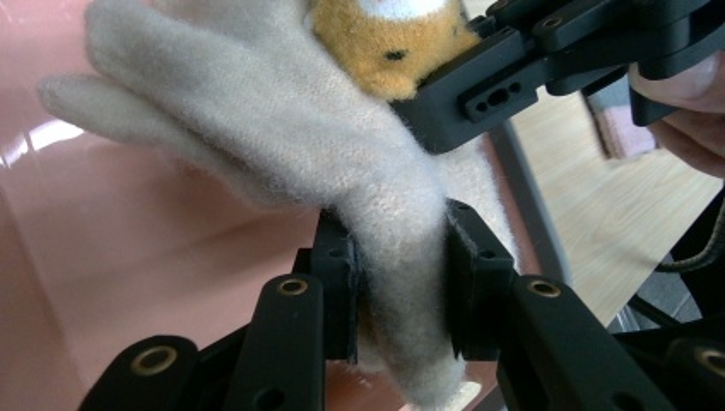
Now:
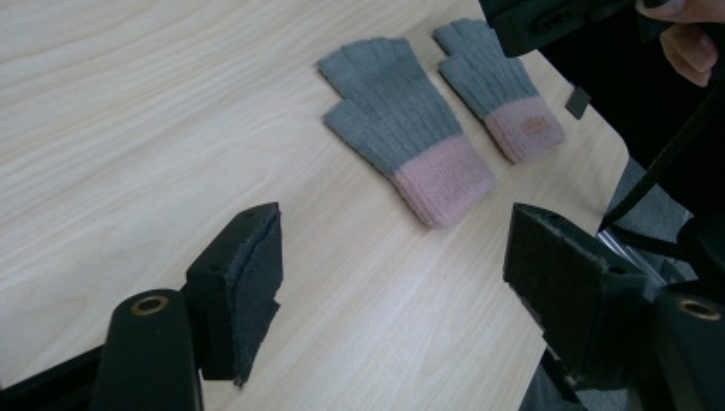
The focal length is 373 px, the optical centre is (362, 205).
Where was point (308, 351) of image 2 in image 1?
[541, 189]
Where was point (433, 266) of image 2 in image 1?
[605, 182]
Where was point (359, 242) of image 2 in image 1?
[572, 144]
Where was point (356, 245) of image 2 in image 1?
[570, 144]
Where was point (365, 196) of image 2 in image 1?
[578, 118]
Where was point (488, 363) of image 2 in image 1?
[622, 258]
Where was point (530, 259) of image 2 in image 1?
on the gripper
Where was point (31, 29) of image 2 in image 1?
out of view
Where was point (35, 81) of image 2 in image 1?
out of view
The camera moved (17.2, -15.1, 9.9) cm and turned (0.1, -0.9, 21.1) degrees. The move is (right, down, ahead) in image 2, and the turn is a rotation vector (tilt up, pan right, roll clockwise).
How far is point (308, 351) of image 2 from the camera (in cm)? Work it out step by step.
Match in image 1: (541, 189)
Lens distortion: small
Corrected for the turn = (541, 189) rotated by (-0.1, 0.9, -21.1) degrees = (530, 125)
Shift in y = 125 − 351 = -226 px
Pixels from centre = 125 − 205 = -80 px
Depth = (focal length × move down − pixels from centre × move ahead) ÷ shift = (373 × (-15.1) − (-80) × 9.9) ÷ (-226) = (-5632.3 − (-792)) ÷ (-226) = -4840.3 ÷ (-226) = 21.4 cm
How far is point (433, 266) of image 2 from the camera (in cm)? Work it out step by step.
Match in image 1: (605, 182)
Lens distortion: small
Corrected for the turn = (605, 182) rotated by (-0.1, 0.9, -21.1) degrees = (588, 95)
Shift in y = 95 − 266 = -171 px
Pixels from centre = 95 − 205 = -110 px
Depth = (focal length × move down − pixels from centre × move ahead) ÷ shift = (373 × (-15.1) − (-110) × 9.9) ÷ (-171) = (-5632.3 − (-1089)) ÷ (-171) = -4543.3 ÷ (-171) = 26.6 cm
